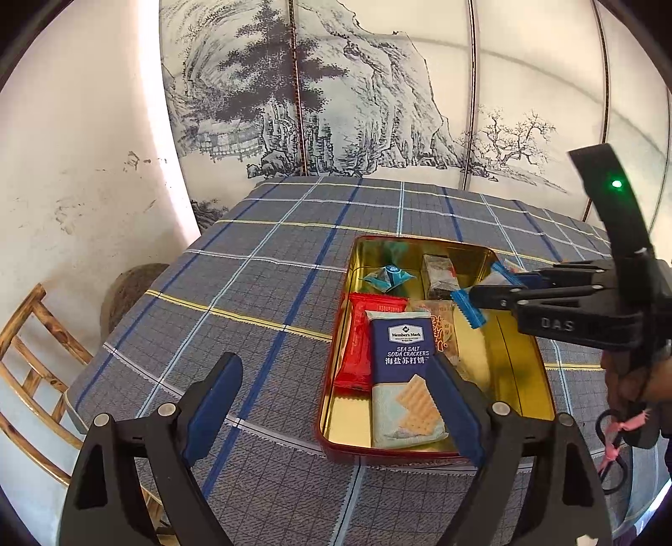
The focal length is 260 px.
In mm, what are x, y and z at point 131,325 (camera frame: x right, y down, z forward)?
(-275, 54, 268)

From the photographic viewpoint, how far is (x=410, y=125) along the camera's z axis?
602 millimetres

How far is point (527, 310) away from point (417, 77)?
70.3 cm

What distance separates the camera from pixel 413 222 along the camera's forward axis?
0.433m

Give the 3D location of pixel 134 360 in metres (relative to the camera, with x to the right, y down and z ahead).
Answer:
(-0.234, 0.088, 0.226)

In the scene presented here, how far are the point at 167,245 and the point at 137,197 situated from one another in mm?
246

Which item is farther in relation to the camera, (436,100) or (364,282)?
(436,100)

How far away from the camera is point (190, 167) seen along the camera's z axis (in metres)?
0.772

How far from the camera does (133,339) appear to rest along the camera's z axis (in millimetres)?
250

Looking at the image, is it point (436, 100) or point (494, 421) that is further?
point (436, 100)

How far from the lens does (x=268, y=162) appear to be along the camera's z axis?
29.16 inches

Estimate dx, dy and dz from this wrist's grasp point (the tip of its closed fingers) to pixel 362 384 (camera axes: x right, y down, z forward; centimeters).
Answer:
(2.3, 4.6, 6.9)

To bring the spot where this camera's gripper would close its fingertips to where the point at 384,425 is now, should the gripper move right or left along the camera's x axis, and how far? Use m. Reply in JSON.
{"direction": "right", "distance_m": 0.037}

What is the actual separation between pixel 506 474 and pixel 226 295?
32.3 cm

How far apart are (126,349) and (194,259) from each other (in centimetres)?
18.7

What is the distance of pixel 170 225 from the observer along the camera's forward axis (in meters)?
0.868

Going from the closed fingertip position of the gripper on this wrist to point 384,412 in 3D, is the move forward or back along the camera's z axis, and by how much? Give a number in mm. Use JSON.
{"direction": "forward", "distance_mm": 40}

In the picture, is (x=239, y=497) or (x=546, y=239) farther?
(x=546, y=239)

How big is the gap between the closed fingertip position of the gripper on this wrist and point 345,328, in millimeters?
109

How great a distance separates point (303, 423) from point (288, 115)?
2.495 feet

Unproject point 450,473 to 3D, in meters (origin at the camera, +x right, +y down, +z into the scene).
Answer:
(0.089, 0.143, 0.144)

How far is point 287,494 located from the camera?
141mm

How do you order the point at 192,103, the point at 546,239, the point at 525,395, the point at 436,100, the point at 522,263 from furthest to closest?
the point at 192,103, the point at 436,100, the point at 546,239, the point at 522,263, the point at 525,395

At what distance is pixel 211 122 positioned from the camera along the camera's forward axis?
652 mm

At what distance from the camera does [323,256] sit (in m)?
0.361

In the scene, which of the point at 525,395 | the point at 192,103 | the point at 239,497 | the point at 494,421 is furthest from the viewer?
the point at 192,103

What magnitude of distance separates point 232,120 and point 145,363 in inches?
29.42
